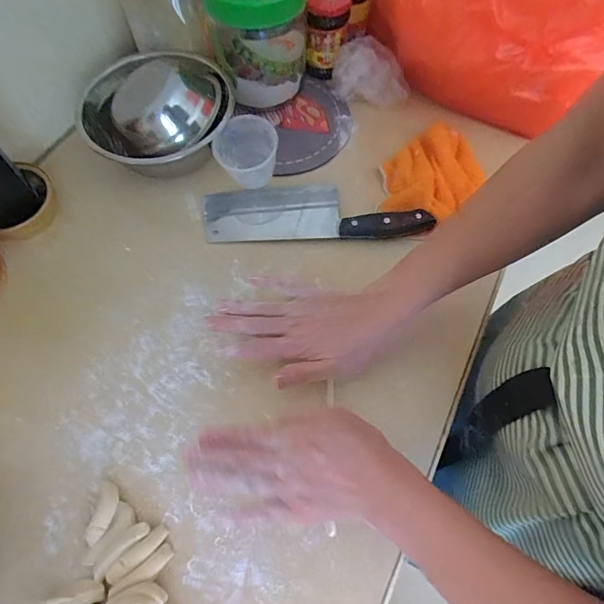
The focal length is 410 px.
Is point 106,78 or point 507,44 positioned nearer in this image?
point 507,44

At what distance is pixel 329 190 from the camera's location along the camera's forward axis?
0.508 m

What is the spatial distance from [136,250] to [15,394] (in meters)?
0.191

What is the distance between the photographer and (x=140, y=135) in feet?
1.602

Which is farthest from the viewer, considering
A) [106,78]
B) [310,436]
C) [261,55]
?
[106,78]

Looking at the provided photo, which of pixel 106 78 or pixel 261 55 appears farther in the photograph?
pixel 106 78

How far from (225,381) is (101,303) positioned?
0.558 ft

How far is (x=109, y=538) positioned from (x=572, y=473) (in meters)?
0.367

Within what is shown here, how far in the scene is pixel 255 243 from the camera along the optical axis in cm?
49.0

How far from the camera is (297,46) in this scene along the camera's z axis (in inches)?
20.22

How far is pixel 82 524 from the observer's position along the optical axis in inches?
14.24

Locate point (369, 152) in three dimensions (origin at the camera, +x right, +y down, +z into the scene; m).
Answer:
(0.090, -0.201, 0.549)

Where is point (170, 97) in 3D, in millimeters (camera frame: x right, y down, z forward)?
(-156, -242, 485)

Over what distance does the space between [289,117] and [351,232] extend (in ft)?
0.697

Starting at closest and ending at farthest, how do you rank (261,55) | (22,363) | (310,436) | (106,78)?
(310,436) < (22,363) < (261,55) < (106,78)

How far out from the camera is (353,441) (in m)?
0.323

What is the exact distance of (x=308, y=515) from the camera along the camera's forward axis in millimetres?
307

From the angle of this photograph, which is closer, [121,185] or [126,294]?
[126,294]

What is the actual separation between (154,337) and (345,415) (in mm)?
226

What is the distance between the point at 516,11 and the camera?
0.392 metres

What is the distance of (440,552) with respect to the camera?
0.901ft

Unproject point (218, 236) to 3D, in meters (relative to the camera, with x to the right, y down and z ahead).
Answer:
(-0.100, -0.078, 0.489)

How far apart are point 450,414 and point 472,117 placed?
1.331 feet
